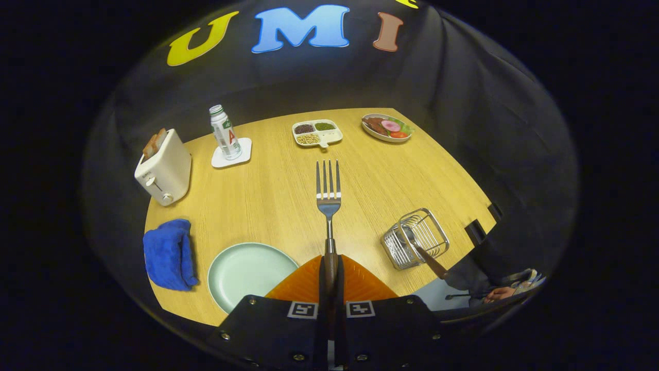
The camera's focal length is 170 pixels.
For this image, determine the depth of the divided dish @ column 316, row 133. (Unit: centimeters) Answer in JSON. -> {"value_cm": 53.5}
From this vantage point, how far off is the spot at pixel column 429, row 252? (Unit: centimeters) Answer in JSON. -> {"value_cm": 29.1}
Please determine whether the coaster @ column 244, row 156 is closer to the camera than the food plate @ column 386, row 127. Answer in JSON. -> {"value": true}
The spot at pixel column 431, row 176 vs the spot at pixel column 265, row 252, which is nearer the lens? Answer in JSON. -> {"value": "spot at pixel column 265, row 252"}
